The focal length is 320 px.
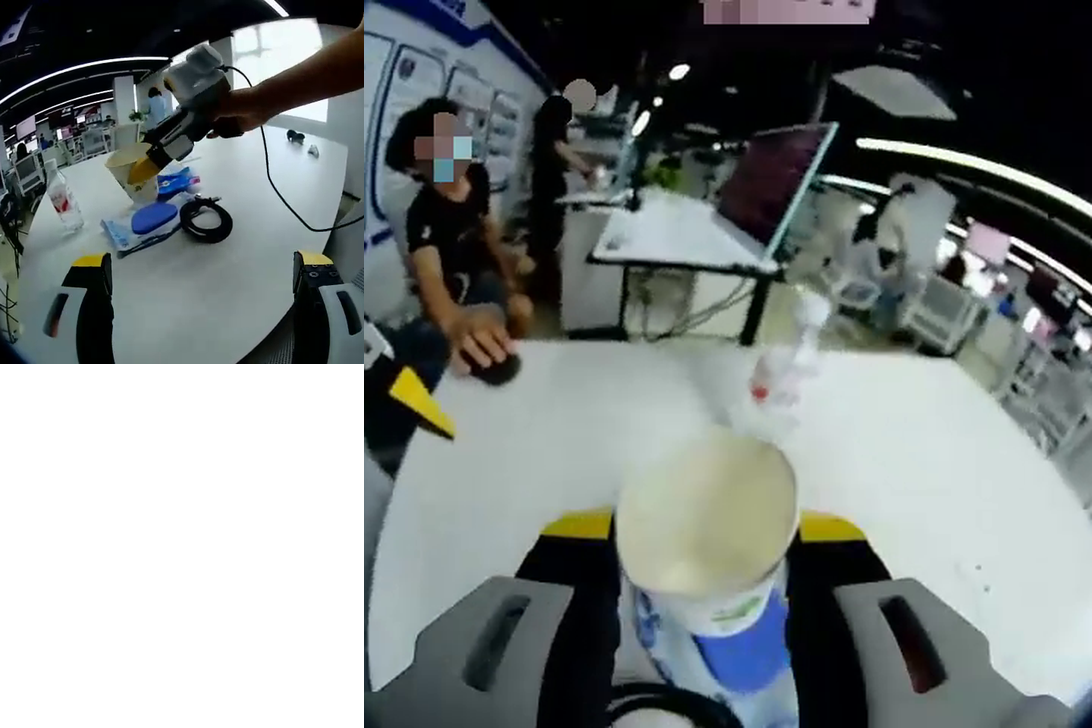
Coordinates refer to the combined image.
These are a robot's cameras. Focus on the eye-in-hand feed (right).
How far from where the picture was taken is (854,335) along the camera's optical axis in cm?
284.7

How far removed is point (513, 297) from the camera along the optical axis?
1016 mm

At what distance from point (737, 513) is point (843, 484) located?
280mm

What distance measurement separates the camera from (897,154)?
12.100 ft

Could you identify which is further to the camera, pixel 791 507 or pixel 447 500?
pixel 447 500

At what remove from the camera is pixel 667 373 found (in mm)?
431

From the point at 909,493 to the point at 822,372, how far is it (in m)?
0.262

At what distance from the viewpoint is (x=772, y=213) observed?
45.1cm

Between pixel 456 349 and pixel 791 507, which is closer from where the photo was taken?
pixel 791 507

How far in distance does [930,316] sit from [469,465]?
2755 millimetres

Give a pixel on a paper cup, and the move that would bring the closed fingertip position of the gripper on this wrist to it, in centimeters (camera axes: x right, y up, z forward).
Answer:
(705,534), offset (-0.6, 0.2, -3.4)

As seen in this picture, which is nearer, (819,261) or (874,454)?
(874,454)

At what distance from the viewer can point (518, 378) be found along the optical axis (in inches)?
13.44

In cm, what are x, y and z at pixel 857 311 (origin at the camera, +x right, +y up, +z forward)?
(119.3, 47.7, 275.4)

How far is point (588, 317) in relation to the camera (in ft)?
5.862

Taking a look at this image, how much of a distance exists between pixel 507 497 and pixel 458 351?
0.733 ft

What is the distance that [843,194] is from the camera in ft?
13.532

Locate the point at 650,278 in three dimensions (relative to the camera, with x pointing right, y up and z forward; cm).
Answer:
(-65.7, 73.6, 262.0)
